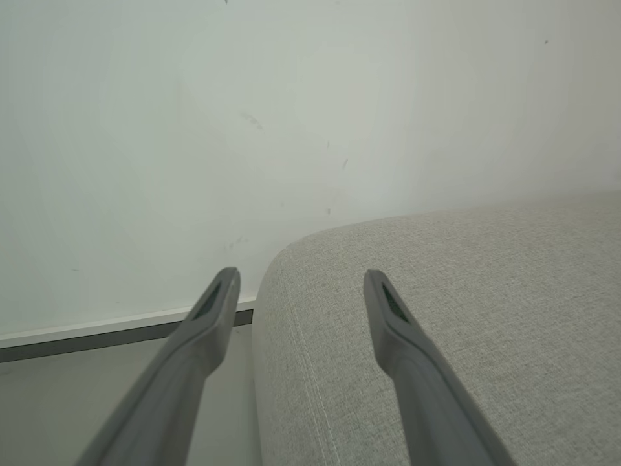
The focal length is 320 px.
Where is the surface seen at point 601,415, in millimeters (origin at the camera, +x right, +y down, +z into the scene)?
(148, 92, 148)

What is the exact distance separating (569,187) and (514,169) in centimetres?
17.4

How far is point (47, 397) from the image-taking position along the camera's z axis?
20.72 inches

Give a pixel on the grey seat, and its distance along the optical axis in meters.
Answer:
(539,290), 0.231 meters

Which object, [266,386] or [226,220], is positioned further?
[226,220]

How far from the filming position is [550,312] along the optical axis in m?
0.212

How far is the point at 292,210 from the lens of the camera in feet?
1.980

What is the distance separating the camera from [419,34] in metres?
0.515

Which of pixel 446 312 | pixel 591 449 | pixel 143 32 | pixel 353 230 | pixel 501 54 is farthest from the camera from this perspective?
pixel 501 54

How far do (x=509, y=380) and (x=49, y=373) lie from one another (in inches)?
29.96

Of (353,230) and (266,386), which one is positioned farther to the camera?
(353,230)

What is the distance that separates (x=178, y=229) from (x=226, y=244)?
0.291 ft

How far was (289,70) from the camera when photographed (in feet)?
1.633

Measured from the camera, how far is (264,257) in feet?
2.084

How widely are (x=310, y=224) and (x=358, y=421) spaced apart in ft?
1.539

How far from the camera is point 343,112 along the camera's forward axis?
54.4 centimetres

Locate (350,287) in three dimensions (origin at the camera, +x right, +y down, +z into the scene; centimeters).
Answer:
(3.3, 4.7, 26.8)

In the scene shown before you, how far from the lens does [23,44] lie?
407 mm
